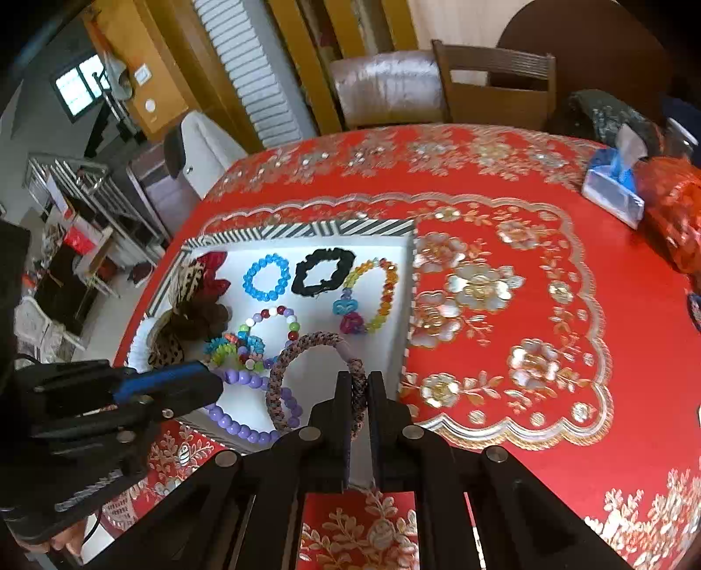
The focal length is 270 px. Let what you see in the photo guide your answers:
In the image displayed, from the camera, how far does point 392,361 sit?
21.2 cm

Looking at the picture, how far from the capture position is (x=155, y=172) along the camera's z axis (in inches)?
27.65

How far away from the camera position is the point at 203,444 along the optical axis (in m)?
0.21

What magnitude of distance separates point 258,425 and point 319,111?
41.21 inches

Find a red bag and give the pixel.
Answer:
(675, 211)

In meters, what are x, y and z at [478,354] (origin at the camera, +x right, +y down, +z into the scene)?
(0.101, 0.035, 0.201)

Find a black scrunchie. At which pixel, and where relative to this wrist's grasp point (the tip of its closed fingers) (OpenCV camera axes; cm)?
[323, 272], offset (-3.2, -7.6, 14.8)

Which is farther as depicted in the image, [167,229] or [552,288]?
[167,229]

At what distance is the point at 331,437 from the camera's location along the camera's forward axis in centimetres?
8.1

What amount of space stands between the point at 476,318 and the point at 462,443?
10.5 cm

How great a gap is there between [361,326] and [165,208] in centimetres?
102.5

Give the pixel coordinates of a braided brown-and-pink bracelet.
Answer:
(281,377)

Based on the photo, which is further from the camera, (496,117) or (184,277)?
(496,117)

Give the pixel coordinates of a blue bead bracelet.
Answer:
(266, 276)

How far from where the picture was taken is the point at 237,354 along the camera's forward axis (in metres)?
0.24

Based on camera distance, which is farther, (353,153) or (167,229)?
(167,229)

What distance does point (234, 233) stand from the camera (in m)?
0.31

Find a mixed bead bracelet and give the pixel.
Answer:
(272, 325)

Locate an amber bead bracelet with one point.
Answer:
[381,298]

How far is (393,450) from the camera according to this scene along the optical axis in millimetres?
76

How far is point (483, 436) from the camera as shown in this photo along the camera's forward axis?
0.17m

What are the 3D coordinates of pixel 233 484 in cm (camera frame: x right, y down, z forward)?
(-3.3, 4.8, 5.9)

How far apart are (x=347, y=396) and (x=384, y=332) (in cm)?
13.0
